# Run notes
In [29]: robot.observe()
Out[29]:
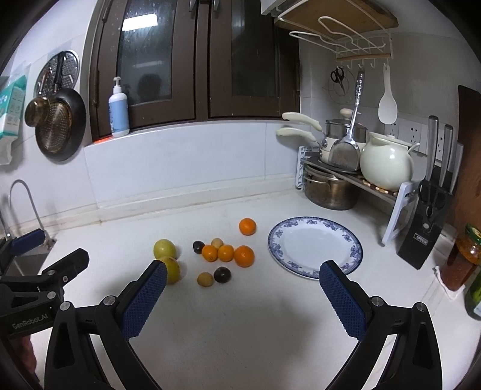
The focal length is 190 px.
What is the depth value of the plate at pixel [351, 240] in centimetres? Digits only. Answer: 37.5
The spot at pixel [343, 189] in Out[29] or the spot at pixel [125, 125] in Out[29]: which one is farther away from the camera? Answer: spot at pixel [343, 189] in Out[29]
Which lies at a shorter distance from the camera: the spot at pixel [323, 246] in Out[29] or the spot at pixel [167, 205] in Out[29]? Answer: spot at pixel [323, 246] in Out[29]
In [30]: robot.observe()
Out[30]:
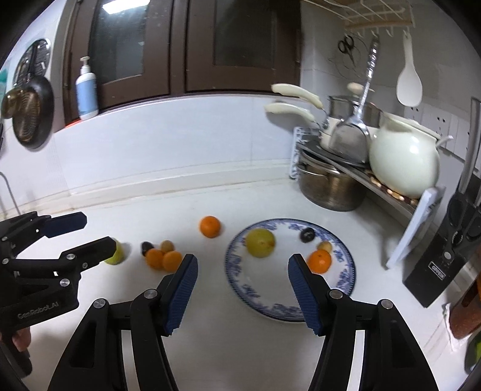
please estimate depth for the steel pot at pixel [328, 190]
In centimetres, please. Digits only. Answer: 40.6
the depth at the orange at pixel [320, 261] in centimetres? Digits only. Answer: 25.1
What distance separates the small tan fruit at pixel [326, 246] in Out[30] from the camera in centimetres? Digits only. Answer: 28.9
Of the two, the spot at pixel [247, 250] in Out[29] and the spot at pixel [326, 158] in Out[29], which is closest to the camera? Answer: spot at pixel [247, 250] in Out[29]
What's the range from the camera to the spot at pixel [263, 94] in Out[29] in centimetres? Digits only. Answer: 56.3
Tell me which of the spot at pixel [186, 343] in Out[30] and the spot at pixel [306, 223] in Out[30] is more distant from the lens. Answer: spot at pixel [306, 223] in Out[30]
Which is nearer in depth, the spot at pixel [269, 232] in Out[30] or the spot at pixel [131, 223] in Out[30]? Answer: spot at pixel [269, 232] in Out[30]
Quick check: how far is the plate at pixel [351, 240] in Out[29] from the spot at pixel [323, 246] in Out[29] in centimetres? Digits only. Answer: 7.7
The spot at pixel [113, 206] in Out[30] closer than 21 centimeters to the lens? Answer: no
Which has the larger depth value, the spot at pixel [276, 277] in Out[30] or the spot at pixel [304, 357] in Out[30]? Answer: spot at pixel [276, 277] in Out[30]
